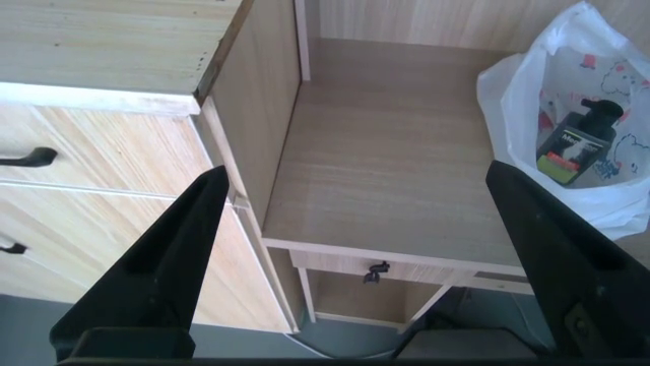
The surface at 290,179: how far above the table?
0.0 cm
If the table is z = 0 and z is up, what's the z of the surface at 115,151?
18.2 cm
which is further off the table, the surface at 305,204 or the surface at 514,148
the surface at 514,148
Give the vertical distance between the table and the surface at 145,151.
18.7 cm
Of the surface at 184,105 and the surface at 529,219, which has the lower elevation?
the surface at 184,105
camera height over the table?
41.7 cm
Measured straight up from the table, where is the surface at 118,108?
23.9 cm
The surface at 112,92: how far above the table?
25.3 cm
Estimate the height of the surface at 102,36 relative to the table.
25.4 cm
